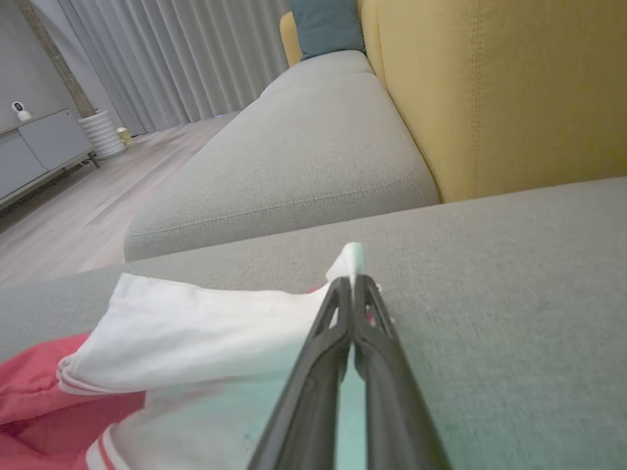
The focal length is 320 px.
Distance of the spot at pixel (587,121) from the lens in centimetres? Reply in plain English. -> 34.7 centimeters or so.
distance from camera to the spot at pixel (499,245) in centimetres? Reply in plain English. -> About 23.6 centimeters.
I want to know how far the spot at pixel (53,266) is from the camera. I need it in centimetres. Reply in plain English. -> It's about 143.8 centimeters away.
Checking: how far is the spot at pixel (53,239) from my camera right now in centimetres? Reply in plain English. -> Somewhere near 172.6 centimeters.
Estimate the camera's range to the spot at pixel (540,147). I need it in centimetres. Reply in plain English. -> Estimated at 37.1 centimeters.
